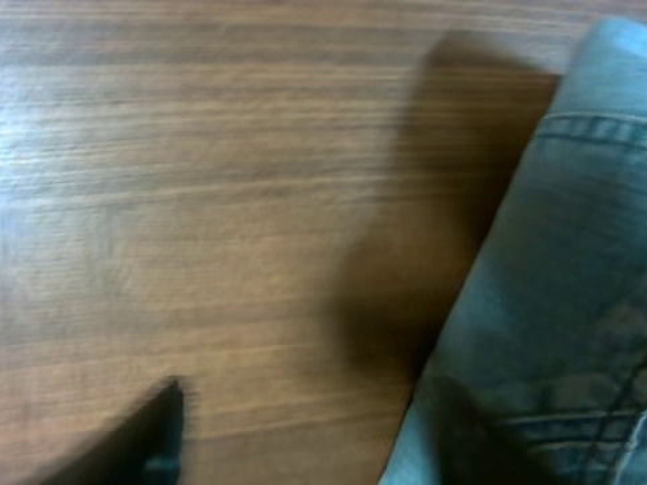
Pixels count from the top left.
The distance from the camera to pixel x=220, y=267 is 17.3 cm.
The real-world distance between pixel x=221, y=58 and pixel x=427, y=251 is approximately 11.4 cm.
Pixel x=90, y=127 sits 15.1 cm from the camera.
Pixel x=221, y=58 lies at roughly 15.6 cm from the camera.
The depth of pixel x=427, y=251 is 19.3 cm.
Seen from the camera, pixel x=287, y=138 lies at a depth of 16.8 cm.
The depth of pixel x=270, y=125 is 16.5 cm.
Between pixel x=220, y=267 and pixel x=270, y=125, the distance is 5.8 cm.
